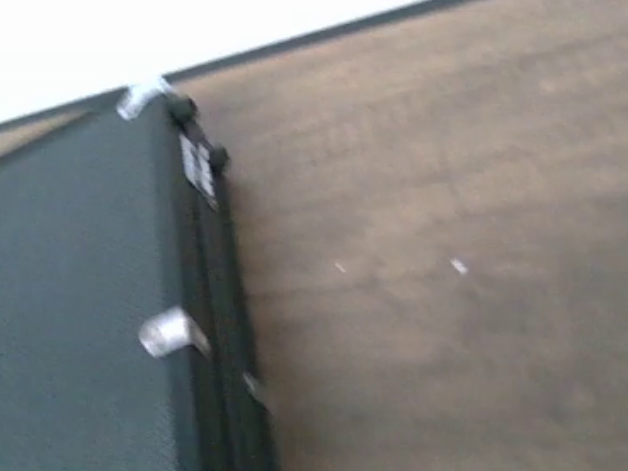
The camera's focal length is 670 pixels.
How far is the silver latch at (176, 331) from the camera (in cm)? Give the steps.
True size ≈ 2.2 cm
Opposite edges: (138, 333), (201, 331)
Apparent size = sqrt((201 - 138)^2 + (333 - 331)^2) = 63 px
Distance from the camera = focal length * true size / apparent size = 670 * 2.2 / 63 = 23.4 cm
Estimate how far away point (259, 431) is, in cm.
22.8
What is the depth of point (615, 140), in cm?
26.6
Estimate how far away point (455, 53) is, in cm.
33.2
